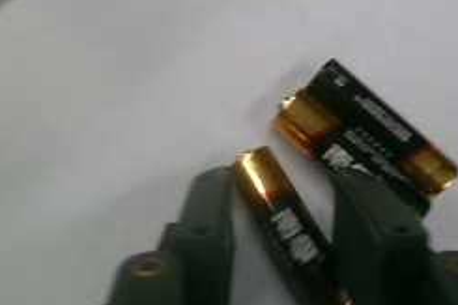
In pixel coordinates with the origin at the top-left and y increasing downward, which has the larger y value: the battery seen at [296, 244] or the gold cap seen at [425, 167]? The battery.
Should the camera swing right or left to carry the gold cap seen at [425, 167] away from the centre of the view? Left.
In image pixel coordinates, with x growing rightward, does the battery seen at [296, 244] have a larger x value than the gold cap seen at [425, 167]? No.
